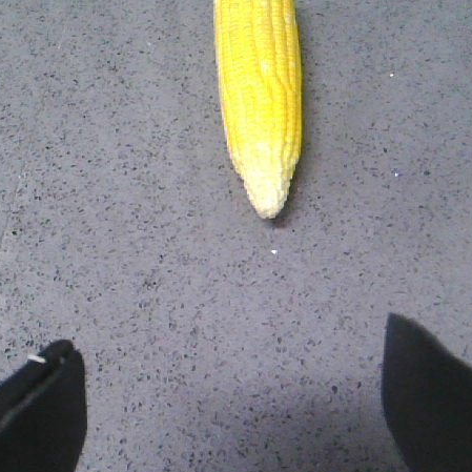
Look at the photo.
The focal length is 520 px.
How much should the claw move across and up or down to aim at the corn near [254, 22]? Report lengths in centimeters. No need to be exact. The move is 1 centimeter to the right and 8 centimeters up.
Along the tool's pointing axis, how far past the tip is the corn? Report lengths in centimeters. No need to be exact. 23 centimeters forward.
